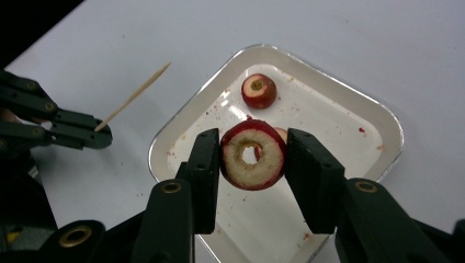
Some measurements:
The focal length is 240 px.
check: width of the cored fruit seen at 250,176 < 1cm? no
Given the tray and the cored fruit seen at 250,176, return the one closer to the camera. the cored fruit
